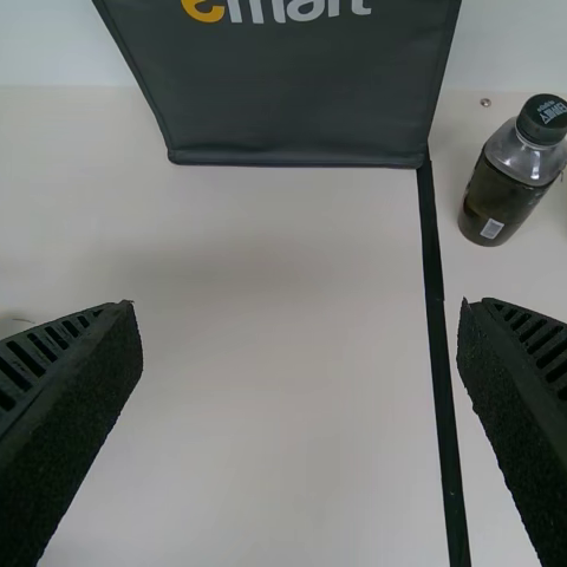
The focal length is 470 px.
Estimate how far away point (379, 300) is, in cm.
47.2
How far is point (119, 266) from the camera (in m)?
0.48
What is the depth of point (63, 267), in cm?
48.0
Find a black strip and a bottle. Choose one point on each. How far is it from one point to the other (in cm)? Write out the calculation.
Black strip: pixel (456, 526), depth ≈ 38.6 cm
Bottle: pixel (525, 156), depth ≈ 38.3 cm
Gap across the image ≈ 31.4 cm
Depth gap = 38.6 − 38.3 = 0.3 cm
Total distance = √(gap across the image² + depth gap²) = √(31.4² + 0.3²) = 31.4 cm
